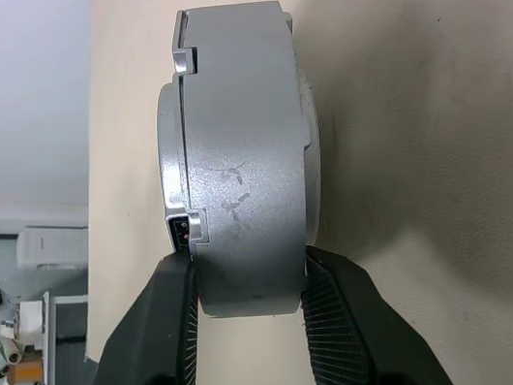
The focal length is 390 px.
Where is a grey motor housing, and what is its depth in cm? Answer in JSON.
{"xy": [238, 134], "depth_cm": 8.1}
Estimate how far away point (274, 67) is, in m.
0.084
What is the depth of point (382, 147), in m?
0.112
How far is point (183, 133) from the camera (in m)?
0.084
